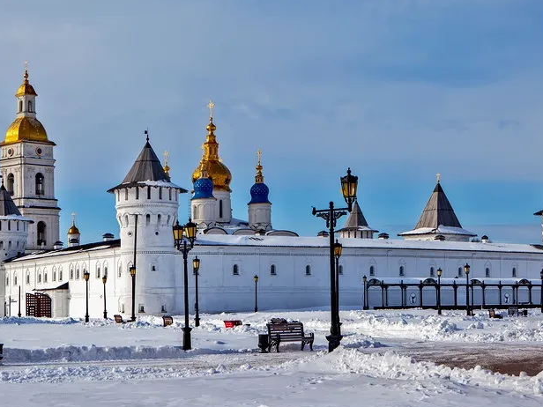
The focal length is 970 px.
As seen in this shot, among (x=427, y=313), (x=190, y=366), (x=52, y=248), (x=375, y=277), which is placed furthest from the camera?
(x=52, y=248)

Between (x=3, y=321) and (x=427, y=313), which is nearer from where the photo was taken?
(x=3, y=321)

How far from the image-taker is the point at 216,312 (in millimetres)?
56712

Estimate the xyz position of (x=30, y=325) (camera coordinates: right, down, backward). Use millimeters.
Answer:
(-8985, 4551, -36120)

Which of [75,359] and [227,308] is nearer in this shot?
[75,359]

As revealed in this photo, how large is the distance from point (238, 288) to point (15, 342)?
113ft

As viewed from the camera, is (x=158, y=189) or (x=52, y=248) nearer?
(x=158, y=189)

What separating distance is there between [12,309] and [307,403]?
63862 mm

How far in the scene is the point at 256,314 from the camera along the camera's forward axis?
47.5 meters

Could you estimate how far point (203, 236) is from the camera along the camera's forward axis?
60.1m

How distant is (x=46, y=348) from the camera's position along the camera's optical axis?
21.2 metres

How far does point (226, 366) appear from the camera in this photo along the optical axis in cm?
1820

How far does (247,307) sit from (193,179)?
1978cm

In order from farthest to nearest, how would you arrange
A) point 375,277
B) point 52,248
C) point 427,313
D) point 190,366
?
point 52,248 > point 375,277 > point 427,313 > point 190,366

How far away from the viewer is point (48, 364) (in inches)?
755

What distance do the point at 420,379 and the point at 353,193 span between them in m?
5.61

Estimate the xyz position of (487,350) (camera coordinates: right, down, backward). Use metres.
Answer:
(4.80, 3.26, -21.70)

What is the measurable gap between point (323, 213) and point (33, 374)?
685cm

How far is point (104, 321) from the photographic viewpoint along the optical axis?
37608 millimetres

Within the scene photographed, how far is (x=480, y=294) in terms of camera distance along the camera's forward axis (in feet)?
215

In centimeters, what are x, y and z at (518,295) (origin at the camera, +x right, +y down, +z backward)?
(1677, 625, -6642)

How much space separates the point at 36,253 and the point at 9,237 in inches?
104

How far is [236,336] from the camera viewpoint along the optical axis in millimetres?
28447
